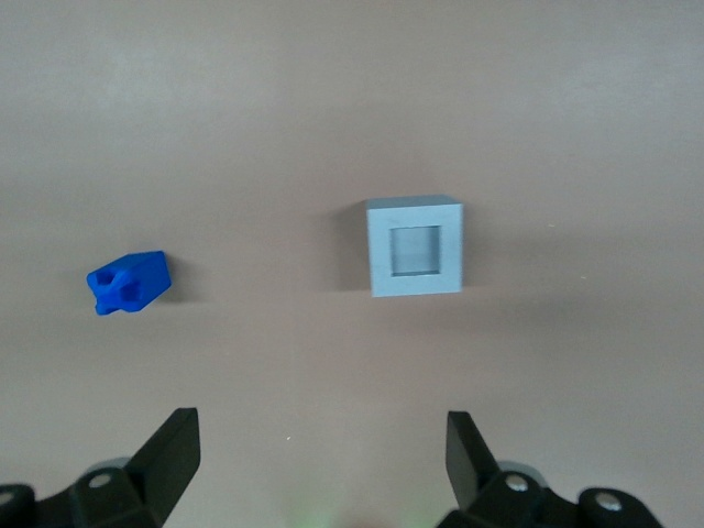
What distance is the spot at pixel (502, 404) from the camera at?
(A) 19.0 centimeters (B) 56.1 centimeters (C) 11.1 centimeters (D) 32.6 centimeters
B
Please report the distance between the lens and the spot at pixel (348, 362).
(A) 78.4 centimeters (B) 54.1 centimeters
B
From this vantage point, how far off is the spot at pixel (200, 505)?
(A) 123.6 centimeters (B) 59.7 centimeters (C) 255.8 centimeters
B
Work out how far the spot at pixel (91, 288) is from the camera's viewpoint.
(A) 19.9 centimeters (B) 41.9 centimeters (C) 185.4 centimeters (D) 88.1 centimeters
B
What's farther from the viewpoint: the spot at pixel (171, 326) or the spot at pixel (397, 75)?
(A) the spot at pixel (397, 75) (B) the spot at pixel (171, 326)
B
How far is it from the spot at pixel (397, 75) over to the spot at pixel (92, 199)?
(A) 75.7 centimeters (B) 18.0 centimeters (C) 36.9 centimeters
C
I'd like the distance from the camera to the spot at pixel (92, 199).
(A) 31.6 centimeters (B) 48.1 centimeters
B
